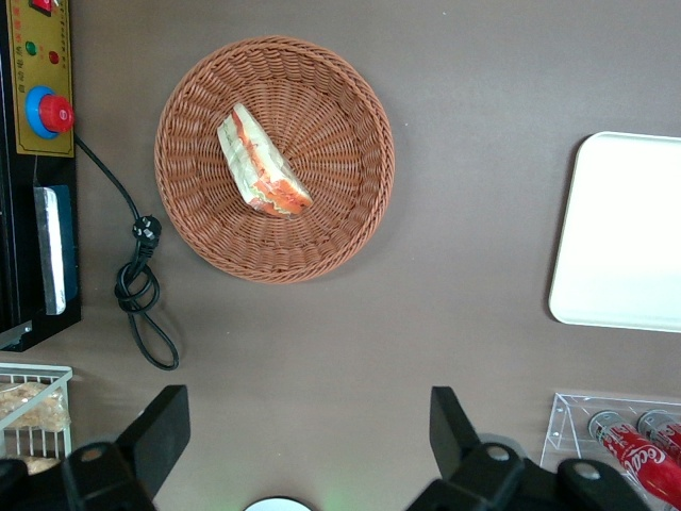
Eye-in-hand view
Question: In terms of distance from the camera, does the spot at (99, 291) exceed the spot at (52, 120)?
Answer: yep

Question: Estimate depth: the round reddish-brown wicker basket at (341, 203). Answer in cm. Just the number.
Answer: 54.6

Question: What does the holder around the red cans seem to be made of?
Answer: It seems to be made of clear plastic.

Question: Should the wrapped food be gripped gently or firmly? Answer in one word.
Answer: Gently

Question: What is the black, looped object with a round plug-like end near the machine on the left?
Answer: It is a power cord with a plug on it.

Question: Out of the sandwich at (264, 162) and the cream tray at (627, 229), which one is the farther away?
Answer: cream tray

